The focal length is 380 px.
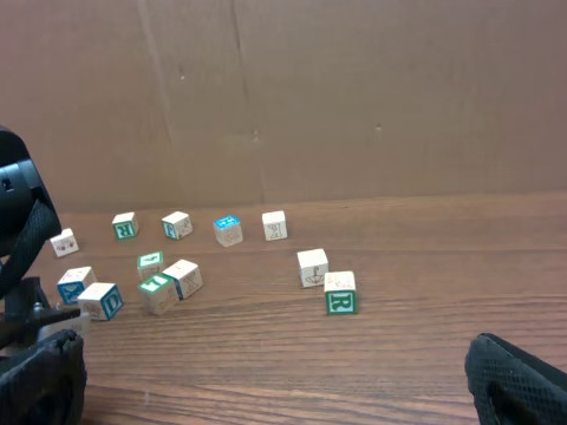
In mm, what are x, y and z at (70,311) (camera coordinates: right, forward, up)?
(-153, 274, -71)

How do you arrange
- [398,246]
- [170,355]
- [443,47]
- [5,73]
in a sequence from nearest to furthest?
[170,355] < [398,246] < [443,47] < [5,73]

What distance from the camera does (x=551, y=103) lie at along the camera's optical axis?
0.52 meters

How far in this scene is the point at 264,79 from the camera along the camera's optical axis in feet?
1.91

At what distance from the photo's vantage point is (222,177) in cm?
66.6

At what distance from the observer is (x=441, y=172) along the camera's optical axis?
591 millimetres

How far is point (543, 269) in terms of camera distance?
40.2 centimetres

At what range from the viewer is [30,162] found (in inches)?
8.01

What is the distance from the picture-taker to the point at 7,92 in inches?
27.09

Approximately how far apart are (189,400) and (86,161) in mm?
553

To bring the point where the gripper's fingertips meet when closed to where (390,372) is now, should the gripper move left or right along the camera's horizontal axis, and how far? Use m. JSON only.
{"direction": "right", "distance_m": 0.087}

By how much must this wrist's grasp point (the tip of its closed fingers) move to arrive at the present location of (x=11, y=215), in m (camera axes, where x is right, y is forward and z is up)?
(-0.140, 0.101, 0.033)

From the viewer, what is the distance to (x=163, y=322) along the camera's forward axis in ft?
1.33

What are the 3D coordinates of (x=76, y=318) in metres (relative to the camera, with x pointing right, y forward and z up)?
(-0.151, 0.278, -0.077)

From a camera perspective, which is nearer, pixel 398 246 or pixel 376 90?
pixel 398 246

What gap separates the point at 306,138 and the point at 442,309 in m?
0.34

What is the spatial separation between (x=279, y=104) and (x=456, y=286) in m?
0.36

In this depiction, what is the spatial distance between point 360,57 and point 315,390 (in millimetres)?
442

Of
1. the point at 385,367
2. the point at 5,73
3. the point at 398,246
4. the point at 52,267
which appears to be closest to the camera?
the point at 385,367

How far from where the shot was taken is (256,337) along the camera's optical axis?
370 mm

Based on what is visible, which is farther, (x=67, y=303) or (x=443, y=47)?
(x=443, y=47)

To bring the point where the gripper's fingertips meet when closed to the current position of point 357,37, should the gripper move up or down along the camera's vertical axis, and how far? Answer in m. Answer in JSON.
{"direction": "up", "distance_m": 0.280}

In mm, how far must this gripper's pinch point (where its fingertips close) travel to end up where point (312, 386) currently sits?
241

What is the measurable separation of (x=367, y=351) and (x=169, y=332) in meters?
0.20

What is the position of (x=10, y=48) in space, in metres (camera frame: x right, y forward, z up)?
(-0.467, 0.649, 0.280)

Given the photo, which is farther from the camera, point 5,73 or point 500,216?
point 5,73

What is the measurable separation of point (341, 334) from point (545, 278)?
0.22 metres
